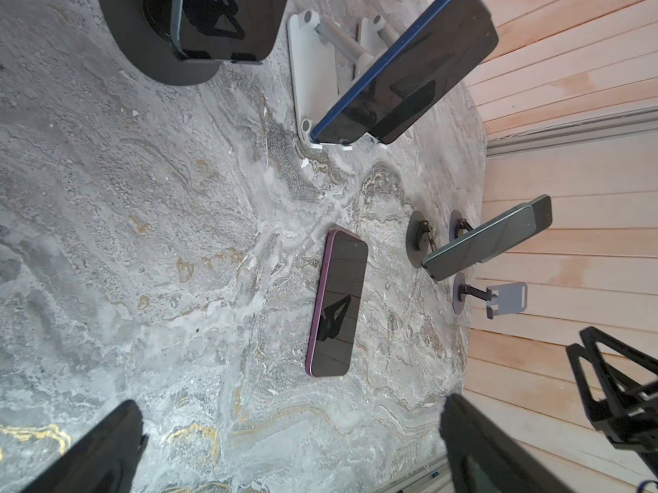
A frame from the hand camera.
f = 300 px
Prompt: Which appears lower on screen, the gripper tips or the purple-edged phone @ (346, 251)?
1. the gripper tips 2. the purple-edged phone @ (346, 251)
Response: 1

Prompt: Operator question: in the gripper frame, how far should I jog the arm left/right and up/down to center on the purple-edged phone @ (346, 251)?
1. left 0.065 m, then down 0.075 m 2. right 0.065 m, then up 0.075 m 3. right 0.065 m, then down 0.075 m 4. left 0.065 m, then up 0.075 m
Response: 3

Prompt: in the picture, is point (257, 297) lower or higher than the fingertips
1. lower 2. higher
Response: 2

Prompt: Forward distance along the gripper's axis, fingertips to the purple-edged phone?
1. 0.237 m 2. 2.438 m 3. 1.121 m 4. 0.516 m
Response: 1

